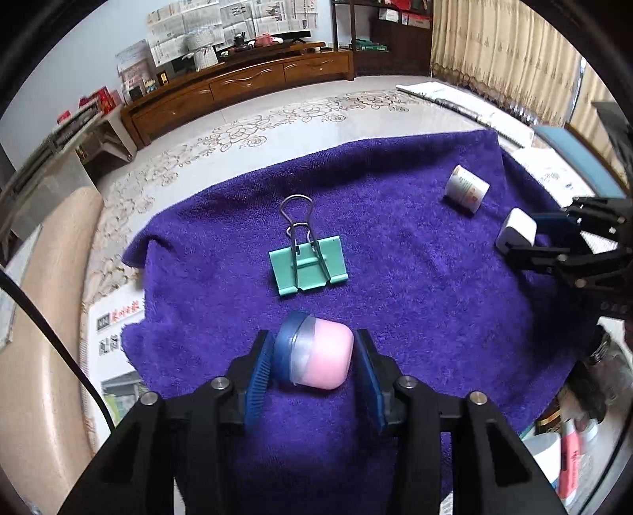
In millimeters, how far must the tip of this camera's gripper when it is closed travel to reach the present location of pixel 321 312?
16

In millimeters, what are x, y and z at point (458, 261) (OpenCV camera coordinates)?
(98, -10, 144)

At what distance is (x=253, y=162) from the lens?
23.1 cm

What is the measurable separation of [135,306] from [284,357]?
0.452 ft

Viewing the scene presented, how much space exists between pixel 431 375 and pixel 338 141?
0.795 ft

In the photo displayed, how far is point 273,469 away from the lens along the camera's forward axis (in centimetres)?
9.3

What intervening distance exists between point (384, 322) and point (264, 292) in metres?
0.07

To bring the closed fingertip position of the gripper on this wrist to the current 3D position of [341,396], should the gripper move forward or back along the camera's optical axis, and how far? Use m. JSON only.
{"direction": "back", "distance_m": 0.019}

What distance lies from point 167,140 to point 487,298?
1856 mm

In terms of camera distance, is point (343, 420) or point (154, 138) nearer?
point (343, 420)

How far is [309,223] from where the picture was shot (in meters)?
0.17

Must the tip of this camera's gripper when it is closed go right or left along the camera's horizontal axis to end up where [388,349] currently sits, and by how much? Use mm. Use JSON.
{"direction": "right", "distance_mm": 40}

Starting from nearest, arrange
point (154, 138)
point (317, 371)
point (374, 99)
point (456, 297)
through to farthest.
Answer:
1. point (317, 371)
2. point (456, 297)
3. point (374, 99)
4. point (154, 138)

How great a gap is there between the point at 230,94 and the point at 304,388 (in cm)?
193.2

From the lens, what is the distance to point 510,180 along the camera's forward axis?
6.62 inches

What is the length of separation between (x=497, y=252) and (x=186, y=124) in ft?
6.44

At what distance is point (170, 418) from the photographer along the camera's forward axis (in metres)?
0.06

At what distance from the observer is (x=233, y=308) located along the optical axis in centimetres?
14.1

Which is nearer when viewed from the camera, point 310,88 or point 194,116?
point 194,116

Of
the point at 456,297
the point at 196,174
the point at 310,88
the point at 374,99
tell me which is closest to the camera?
the point at 456,297

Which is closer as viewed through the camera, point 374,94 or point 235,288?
point 235,288

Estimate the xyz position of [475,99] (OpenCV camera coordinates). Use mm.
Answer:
(371, -404, 350)

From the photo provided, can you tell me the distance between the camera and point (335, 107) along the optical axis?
0.29m

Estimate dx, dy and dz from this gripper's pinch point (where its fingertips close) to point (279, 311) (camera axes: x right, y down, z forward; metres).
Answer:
(-0.019, -0.014, 0.008)

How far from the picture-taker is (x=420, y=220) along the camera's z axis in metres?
0.16

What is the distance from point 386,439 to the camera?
0.320ft

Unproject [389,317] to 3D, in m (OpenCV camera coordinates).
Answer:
(0.043, 0.023, 0.131)
